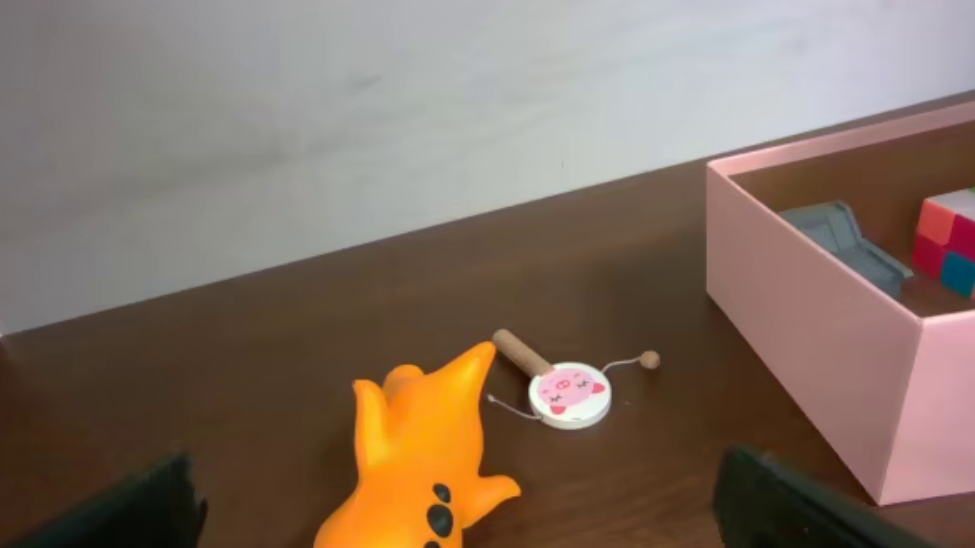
**Question:** How much should the hand move in the plane at right angles to the fingers to point right at the yellow toy?
A) 29 millimeters to the right; 113 millimeters down B) 29 millimeters to the left; 113 millimeters down C) 29 millimeters to the right; 113 millimeters up D) 29 millimeters to the left; 113 millimeters up
**Answer:** B)

**Question:** sideways move needed to align with the multicoloured two-by-two puzzle cube?
A) 305 millimeters to the left B) 305 millimeters to the right
**Answer:** B)

**Question:** Work out how far the multicoloured two-by-two puzzle cube is from the camera's viewpoint.
A) 152 millimeters B) 331 millimeters C) 70 millimeters D) 720 millimeters
**Answer:** B)

